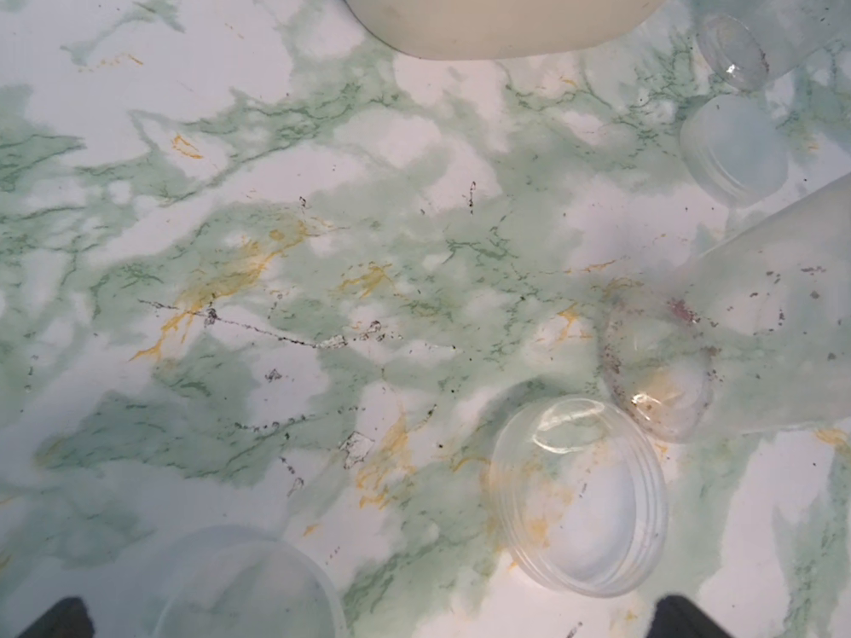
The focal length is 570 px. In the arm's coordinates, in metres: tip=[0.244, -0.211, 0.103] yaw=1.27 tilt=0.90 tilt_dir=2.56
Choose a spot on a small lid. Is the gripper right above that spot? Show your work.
Small lid: pixel (734, 151)
Going straight down, the gripper lands at: (263, 591)
Error right in the image ≈ 0.229 m
Error up in the image ≈ 0.188 m
Image right, in the arm's axes = (cos(yaw), sin(yaw)) = (cos(1.27), sin(1.27)) = (0.296, 0.955)
Image up, in the arm's axes = (-sin(yaw), cos(yaw)) = (-0.955, 0.296)
Move = error right × image right + error up × image up = 0.229 × (0.296, 0.955) + 0.188 × (-0.955, 0.296) = (-0.112, 0.274) m
Goal = tip + move = (0.244, -0.211) + (-0.112, 0.274) = (0.132, 0.063) m
Length of the move = √((-0.112)² + 0.274²) = 0.296 m
Lined up (within 0.02 m)? 0.296 ≥ 0.02, so no
